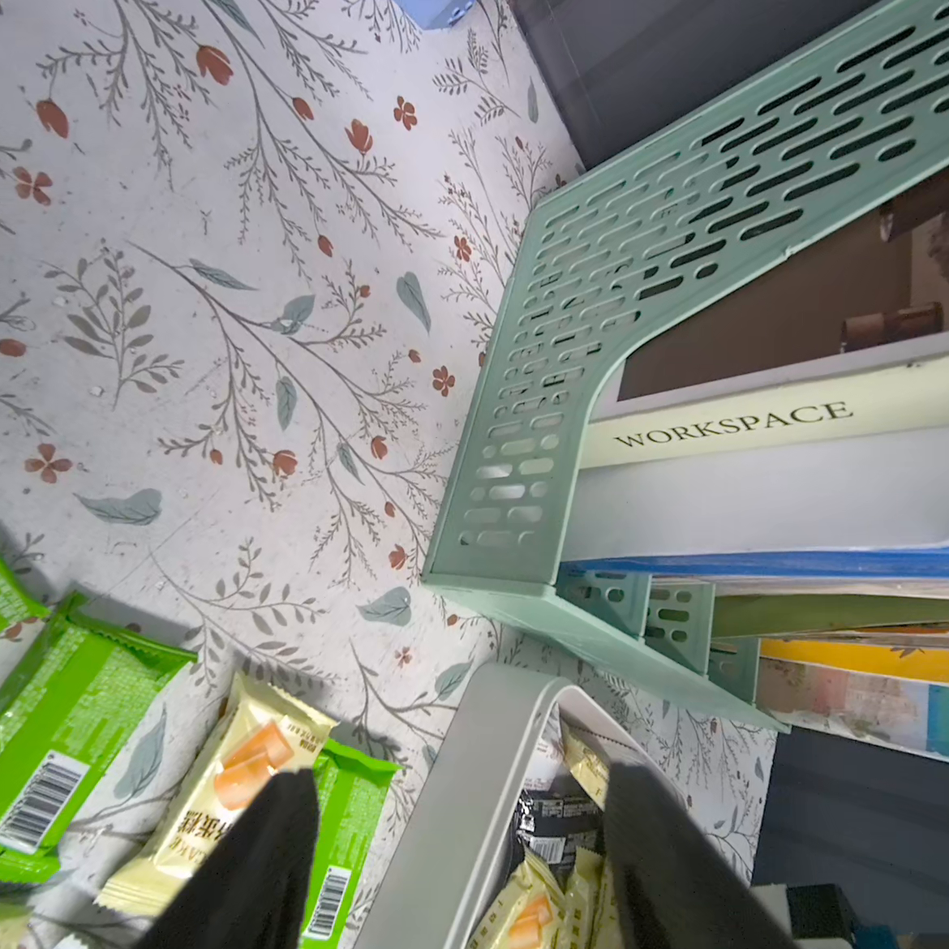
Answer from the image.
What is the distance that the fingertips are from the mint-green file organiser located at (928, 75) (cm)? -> 28.7 centimeters.
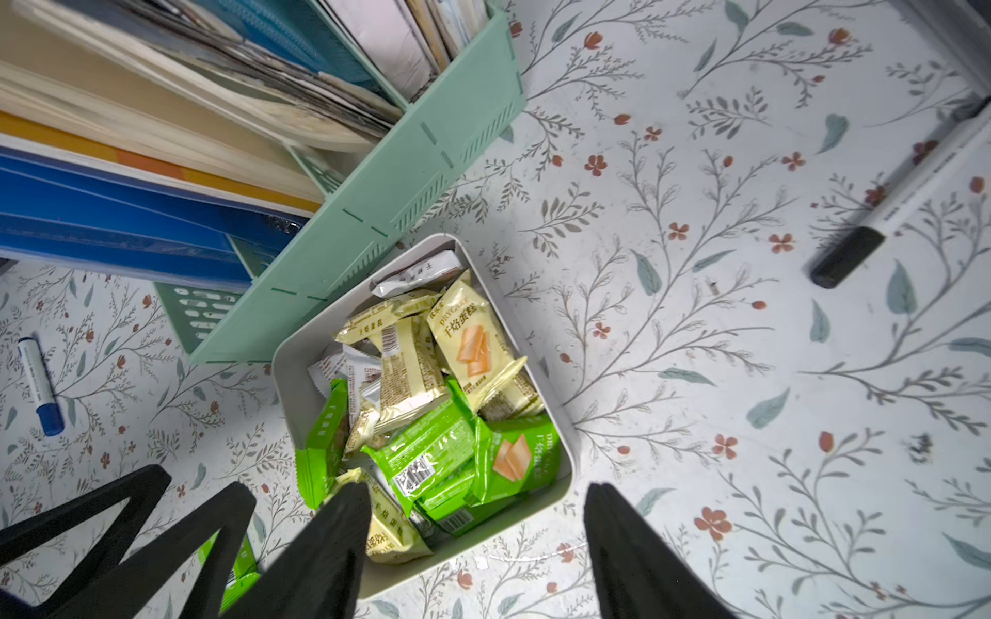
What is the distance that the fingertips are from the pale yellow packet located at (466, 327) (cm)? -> 15.4 centimeters.
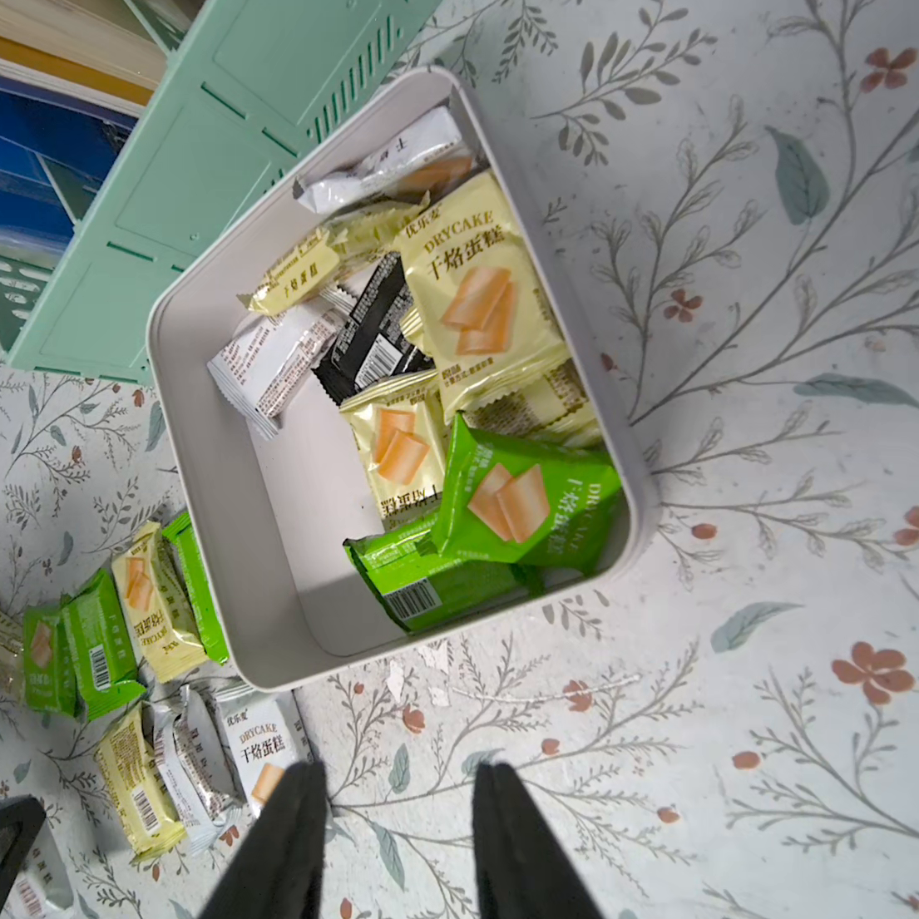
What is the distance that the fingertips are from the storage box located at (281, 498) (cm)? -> 22.8 centimeters.
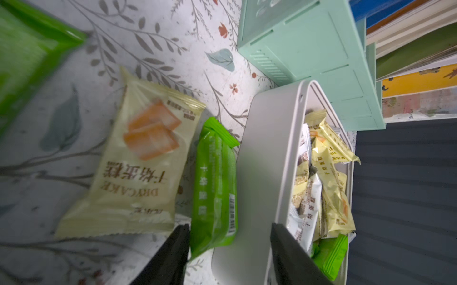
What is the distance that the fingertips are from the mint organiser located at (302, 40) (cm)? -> 15.1 centimeters.
